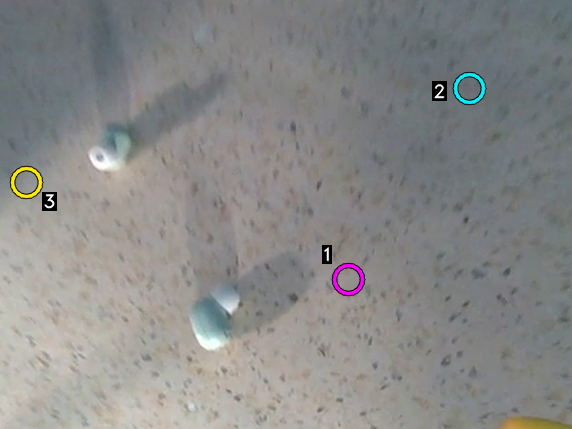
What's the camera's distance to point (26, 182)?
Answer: 297 mm
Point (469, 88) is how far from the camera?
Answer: 247 mm
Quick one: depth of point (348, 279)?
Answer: 240 mm
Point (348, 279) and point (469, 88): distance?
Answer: 91 mm
